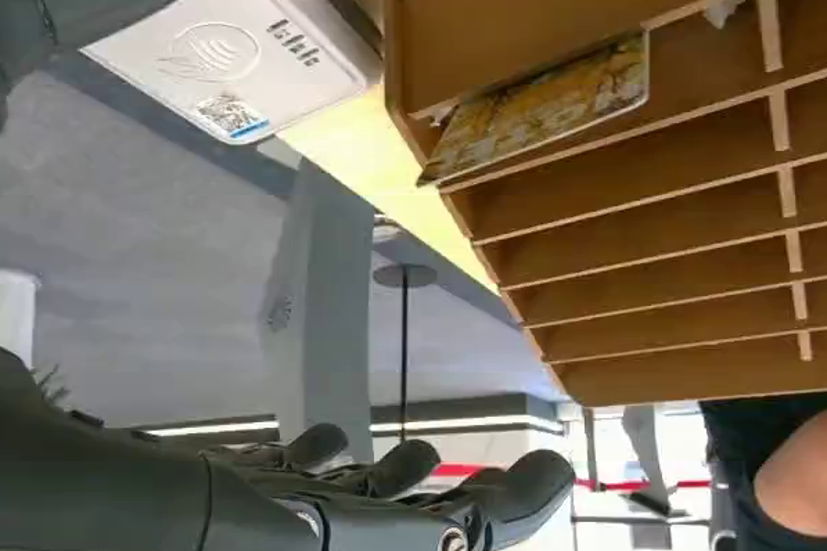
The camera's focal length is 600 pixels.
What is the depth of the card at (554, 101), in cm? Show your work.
Physical span ≈ 5.4 cm
Opposite edges: (433, 151), (648, 63)
Span in the image = √((648 − 433)² + (151 − 63)²) = 232 px
Distance = focal length × physical span / span in the image = 600 × 5.4 / 232 = 14.0 cm
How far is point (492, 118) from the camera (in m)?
0.157
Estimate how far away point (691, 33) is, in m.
0.166
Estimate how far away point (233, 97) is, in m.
0.237
